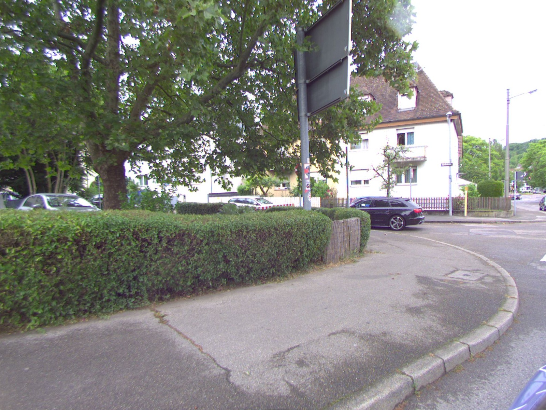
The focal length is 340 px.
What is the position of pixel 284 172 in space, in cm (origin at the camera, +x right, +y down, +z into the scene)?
(37, -103, 1123)

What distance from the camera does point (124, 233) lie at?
12.3 feet

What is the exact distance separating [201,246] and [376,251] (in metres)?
5.44

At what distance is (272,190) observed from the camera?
32.2 m

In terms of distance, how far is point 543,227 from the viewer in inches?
611

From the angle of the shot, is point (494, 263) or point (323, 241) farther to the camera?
point (494, 263)

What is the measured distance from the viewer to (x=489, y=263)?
23.8ft

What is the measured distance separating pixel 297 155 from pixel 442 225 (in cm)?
981

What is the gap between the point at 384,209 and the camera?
1540 cm

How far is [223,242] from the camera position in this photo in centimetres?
462

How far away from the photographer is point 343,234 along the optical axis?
7.18m

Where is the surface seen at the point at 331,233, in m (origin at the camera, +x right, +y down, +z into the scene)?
(1.18, 0.56, 6.81)

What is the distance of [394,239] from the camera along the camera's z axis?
418 inches

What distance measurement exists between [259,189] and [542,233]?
23.1 metres

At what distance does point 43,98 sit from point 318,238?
5.27 metres

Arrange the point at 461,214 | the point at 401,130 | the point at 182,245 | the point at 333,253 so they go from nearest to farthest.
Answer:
1. the point at 182,245
2. the point at 333,253
3. the point at 461,214
4. the point at 401,130

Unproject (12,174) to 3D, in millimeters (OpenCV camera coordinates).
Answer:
(-15497, -1738, 20413)

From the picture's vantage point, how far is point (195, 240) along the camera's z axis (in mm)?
4333

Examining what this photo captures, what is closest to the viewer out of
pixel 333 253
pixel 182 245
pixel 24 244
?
pixel 24 244

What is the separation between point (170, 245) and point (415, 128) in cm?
2529

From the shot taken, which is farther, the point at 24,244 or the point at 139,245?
the point at 139,245

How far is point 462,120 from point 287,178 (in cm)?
2043

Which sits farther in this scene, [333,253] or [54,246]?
[333,253]
